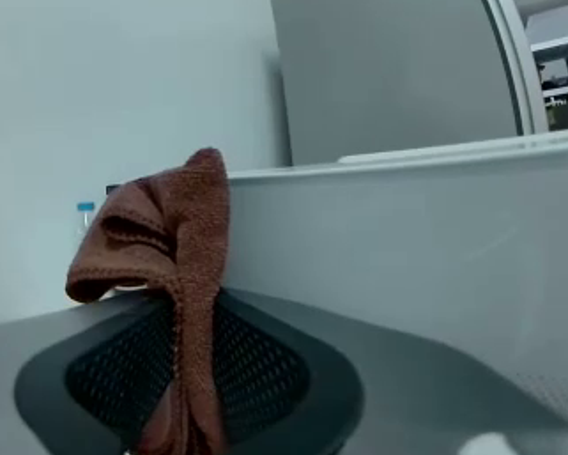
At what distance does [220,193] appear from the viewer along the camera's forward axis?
0.327 feet

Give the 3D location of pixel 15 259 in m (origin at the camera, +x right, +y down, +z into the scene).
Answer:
(-0.452, 0.089, 0.326)

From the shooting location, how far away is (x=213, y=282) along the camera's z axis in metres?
0.10

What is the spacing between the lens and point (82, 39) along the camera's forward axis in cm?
34.0

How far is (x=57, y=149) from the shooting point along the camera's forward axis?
0.35 metres

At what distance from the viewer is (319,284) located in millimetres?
101

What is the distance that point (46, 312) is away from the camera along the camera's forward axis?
14.94 inches

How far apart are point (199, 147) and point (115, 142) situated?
0.671ft

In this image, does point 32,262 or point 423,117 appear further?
point 423,117

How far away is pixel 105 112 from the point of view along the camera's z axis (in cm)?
41.0

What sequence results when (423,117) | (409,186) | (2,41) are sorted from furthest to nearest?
(423,117) > (2,41) > (409,186)

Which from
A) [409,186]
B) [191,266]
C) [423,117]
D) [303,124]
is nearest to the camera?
[409,186]

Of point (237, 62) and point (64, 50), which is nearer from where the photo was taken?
point (64, 50)

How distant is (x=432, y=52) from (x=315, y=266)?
60.3 cm

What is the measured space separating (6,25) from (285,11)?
670mm

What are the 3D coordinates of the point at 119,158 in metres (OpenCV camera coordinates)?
(-0.322, -0.127, 0.449)

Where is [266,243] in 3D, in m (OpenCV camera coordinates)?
(-0.007, 0.007, 0.113)

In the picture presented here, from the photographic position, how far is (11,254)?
32.0 centimetres

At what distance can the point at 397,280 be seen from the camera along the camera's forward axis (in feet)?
0.27

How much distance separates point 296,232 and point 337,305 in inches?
1.14

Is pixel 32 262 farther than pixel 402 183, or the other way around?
pixel 32 262

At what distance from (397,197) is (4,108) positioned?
0.56 m

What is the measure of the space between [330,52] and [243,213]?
61.4 cm
